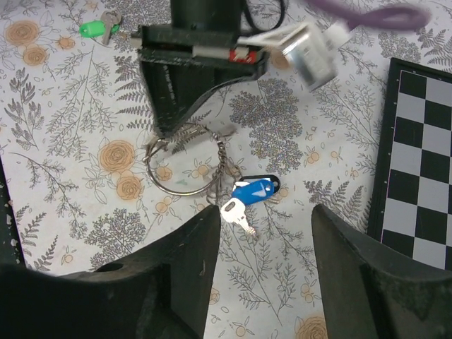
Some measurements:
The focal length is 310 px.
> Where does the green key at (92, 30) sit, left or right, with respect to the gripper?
left
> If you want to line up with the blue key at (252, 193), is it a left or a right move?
left
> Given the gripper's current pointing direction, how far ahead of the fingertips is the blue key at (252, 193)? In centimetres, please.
approximately 11.2 centimetres
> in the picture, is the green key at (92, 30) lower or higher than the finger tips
higher
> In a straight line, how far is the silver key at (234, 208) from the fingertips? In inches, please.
approximately 7.3 inches
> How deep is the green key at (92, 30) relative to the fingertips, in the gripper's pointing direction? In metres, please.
approximately 0.312 metres
